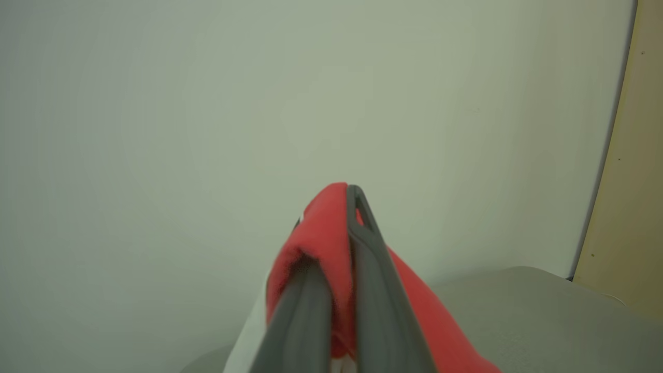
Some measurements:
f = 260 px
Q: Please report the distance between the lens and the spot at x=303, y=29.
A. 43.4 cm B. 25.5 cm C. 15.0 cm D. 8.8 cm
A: A. 43.4 cm
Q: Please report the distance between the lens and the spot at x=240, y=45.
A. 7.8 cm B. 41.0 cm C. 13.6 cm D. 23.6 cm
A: B. 41.0 cm
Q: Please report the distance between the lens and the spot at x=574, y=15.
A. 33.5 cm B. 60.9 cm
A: B. 60.9 cm
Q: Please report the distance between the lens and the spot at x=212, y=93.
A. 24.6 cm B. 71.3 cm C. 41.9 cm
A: C. 41.9 cm
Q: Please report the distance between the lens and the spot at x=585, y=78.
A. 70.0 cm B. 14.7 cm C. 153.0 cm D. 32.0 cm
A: A. 70.0 cm
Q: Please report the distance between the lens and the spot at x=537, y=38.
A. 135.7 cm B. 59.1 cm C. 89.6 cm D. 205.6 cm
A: B. 59.1 cm
